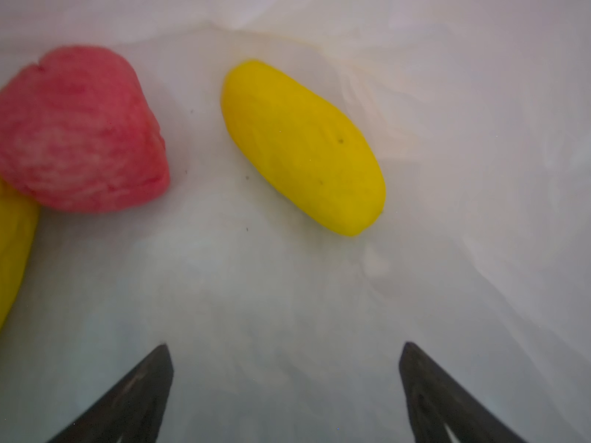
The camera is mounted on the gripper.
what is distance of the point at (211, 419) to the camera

11.1 cm.

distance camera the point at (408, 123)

22.1 cm.

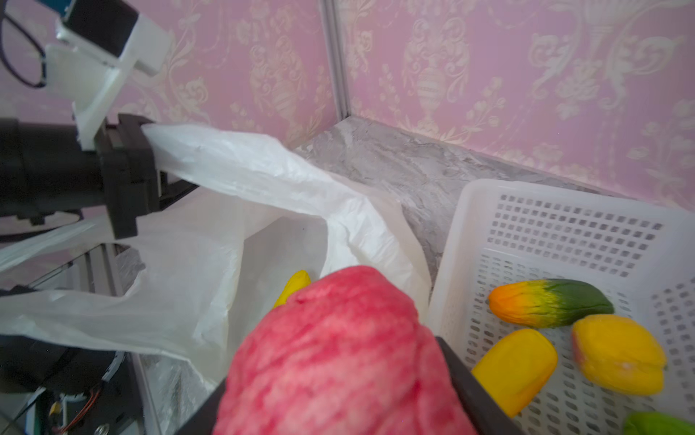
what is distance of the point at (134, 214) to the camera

17.8 cm.

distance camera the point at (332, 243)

22.3 cm.

